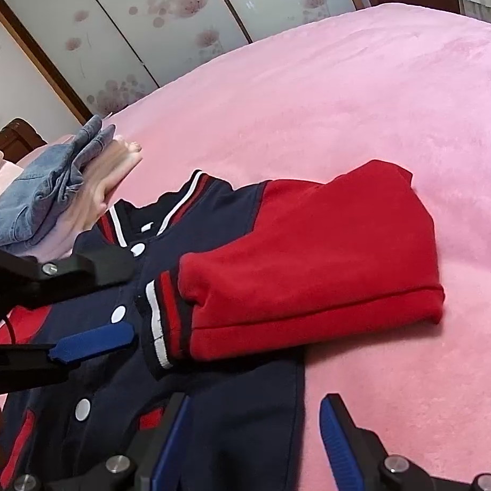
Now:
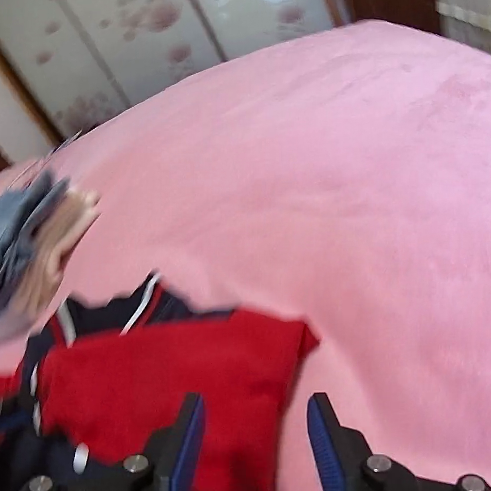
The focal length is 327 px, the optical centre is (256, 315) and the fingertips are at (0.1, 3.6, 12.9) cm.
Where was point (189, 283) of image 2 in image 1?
[228, 177]
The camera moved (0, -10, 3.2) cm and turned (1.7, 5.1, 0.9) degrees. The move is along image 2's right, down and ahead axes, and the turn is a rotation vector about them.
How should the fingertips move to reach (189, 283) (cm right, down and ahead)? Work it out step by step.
In image 1: (228, 177)
Lens distortion: too large to triangulate
Estimated depth ≈ 27.7 cm
Right of the camera = (x − centre x) × depth / focal length = (189 − 256) × 27.7 / 327 = -5.7 cm
Down from the camera = (y − centre y) × depth / focal length = (283 − 315) × 27.7 / 327 = -2.7 cm
From the fingertips = (right, down, depth) − fingertips = (-5.7, -2.7, 27.7) − (0.1, 3.6, 12.9) = (-5.8, -6.3, 14.8) cm
Would closing now pinch that exact spot? no
